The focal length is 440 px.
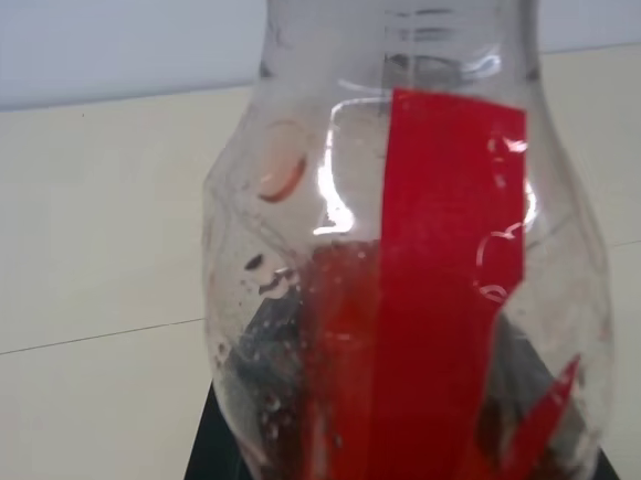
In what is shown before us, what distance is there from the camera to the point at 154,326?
0.19 metres

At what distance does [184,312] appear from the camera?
0.19 m

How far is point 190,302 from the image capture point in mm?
197

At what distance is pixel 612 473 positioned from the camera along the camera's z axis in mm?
64

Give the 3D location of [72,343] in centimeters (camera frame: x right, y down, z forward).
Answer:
(-10.4, 4.4, 18.4)

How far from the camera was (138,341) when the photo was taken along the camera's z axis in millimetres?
182

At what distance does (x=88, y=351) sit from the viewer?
7.07 inches

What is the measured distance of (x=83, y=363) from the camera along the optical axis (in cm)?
17.5

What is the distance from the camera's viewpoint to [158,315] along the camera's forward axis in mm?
193

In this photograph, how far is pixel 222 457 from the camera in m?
0.06
